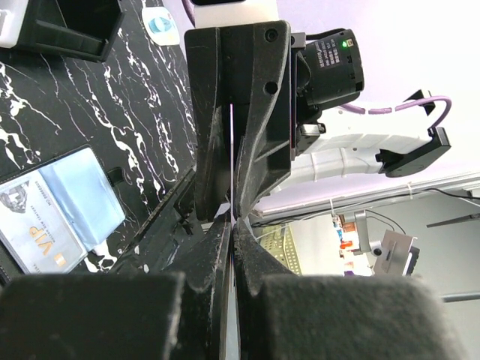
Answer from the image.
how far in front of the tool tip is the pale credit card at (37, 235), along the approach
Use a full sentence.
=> The axial distance from the jaws to the pale credit card at (37, 235) is 4.3 centimetres.
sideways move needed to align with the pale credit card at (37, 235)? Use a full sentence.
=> To be in line with the pale credit card at (37, 235), the fingertips should slide 16.8 centimetres to the left.
